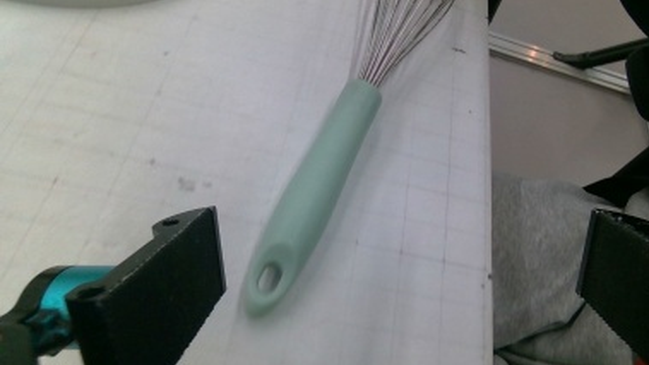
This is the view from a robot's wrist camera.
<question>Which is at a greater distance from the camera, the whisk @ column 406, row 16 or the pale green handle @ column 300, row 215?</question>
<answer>The whisk.</answer>
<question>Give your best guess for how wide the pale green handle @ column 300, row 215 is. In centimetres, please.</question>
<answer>Around 2.4 centimetres.</answer>
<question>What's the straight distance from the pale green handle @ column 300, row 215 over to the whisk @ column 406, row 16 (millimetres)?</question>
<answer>Around 179 millimetres.</answer>
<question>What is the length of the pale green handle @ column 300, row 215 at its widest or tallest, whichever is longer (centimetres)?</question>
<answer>Around 12.7 centimetres.</answer>
